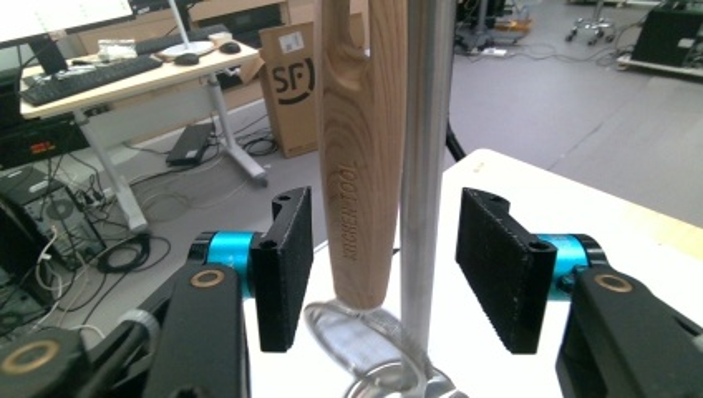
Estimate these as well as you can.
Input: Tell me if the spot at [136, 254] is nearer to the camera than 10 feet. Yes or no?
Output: yes
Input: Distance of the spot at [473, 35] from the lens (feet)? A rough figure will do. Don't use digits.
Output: eleven feet
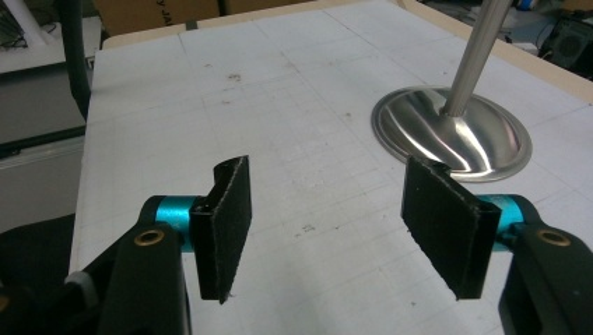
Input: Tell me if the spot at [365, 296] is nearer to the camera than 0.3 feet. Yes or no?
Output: no
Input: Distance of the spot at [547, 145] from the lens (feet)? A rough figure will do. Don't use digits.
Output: one foot
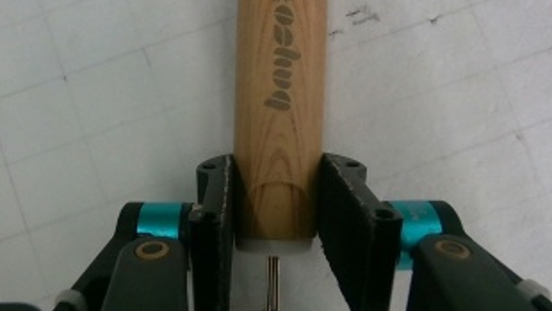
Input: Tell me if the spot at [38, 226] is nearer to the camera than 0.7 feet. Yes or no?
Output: yes
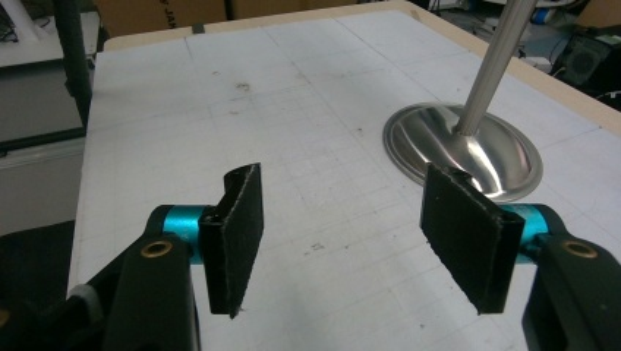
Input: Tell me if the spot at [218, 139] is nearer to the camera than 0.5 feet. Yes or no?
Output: no
